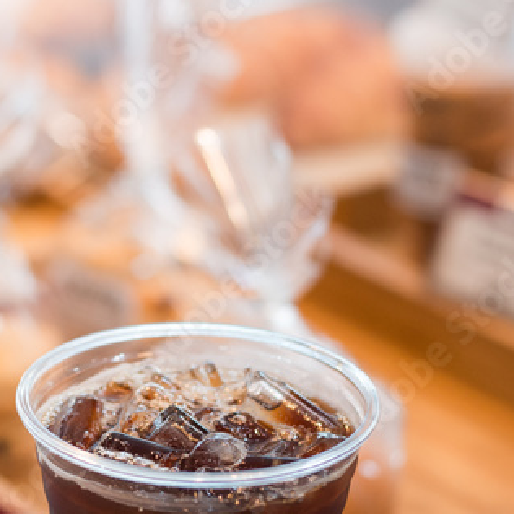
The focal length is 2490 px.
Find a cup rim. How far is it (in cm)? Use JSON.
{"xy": [199, 475], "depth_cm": 62.8}
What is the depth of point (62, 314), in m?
1.062
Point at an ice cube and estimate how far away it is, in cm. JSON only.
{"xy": [293, 405], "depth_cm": 66.5}
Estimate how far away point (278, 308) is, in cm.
94.5
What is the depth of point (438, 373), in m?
1.117
